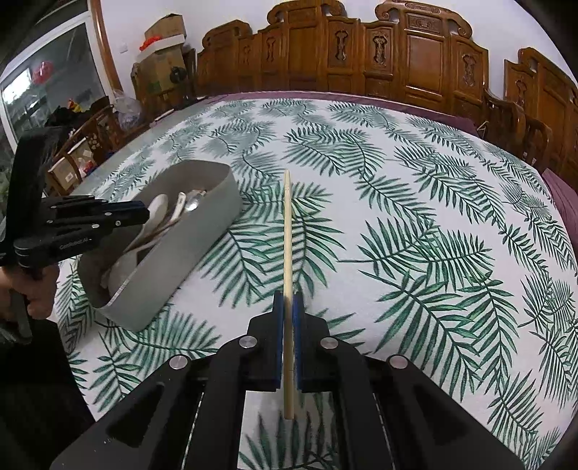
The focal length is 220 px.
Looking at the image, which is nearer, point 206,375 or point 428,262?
point 206,375

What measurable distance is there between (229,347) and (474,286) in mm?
220

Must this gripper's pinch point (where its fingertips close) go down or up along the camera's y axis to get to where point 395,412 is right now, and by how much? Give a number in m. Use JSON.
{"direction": "down", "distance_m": 0.016}

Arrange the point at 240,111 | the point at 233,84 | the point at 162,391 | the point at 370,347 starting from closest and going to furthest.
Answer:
the point at 162,391
the point at 370,347
the point at 240,111
the point at 233,84

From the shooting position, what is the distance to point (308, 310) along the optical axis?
176 millimetres

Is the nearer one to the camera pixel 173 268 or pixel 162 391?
pixel 162 391

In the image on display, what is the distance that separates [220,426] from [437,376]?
163mm

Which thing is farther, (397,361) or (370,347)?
(370,347)

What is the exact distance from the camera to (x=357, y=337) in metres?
0.155

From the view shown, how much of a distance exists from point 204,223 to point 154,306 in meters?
0.097

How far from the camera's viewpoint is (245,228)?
246 millimetres

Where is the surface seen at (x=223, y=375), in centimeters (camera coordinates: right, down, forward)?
(-2.1, 4.3, 6.2)

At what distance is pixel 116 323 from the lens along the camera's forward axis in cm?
15.4

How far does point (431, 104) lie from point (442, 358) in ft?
3.870

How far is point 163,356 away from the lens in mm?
158

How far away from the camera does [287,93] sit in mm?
1082

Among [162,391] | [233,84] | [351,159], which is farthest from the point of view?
[233,84]

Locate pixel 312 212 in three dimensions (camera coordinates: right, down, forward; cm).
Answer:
(2.8, -3.5, 24.7)

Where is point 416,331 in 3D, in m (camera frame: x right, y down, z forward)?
(0.103, 0.070, 0.147)

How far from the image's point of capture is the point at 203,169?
268mm

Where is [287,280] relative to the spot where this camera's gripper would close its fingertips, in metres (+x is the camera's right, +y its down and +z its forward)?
(-0.002, -0.015, 0.005)

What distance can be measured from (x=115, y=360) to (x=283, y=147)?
0.395 meters

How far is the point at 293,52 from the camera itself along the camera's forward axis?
0.995m

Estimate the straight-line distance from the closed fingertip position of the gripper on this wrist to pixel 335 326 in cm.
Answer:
5.7

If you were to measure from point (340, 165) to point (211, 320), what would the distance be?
26.2 centimetres

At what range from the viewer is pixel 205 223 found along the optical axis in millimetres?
213

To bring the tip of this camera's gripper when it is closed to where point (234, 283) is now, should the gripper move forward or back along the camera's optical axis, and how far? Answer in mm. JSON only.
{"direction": "forward", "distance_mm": 70}
